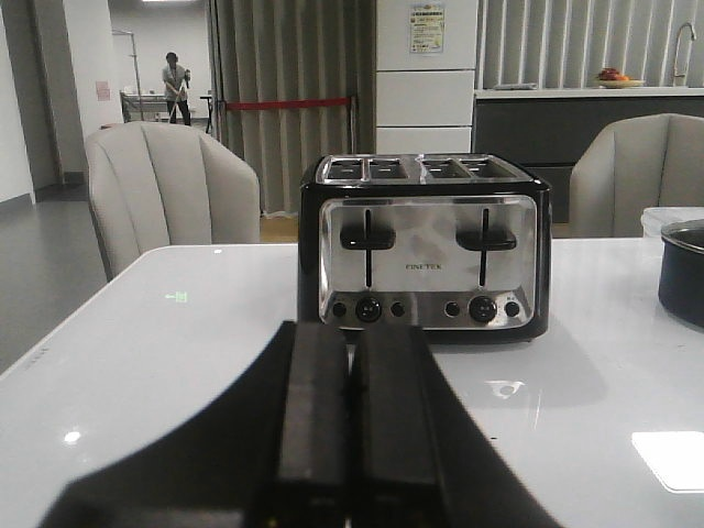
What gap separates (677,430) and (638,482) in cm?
8.3

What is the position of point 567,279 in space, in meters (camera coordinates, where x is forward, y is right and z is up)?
(0.756, 0.298, -0.056)

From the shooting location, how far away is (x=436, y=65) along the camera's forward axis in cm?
325.1

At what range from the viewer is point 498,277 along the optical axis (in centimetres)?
54.4

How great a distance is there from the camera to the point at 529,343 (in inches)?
22.80

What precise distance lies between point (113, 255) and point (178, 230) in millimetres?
246

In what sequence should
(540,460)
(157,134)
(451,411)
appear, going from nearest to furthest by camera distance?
(451,411) → (540,460) → (157,134)

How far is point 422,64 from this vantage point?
3.25 metres

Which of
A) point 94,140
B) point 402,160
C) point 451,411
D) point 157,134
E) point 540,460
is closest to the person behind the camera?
point 451,411

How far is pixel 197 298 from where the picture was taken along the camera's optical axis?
2.353 ft

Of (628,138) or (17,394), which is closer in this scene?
(17,394)

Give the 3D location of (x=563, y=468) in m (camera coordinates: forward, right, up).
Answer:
(0.396, 0.153, -0.166)

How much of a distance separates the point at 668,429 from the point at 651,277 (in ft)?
1.22

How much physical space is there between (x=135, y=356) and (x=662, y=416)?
1.641 feet

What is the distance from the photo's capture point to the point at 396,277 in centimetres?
54.9

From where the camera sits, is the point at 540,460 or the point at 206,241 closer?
the point at 540,460

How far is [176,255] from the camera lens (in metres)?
0.90

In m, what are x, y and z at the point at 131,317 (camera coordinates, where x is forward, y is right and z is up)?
(0.668, -0.273, -0.096)

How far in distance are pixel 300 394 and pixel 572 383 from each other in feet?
1.57

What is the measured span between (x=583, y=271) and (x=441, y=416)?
773 millimetres

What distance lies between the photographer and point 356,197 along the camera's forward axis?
1.720 feet

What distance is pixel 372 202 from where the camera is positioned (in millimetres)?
526

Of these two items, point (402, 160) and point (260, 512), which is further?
point (402, 160)
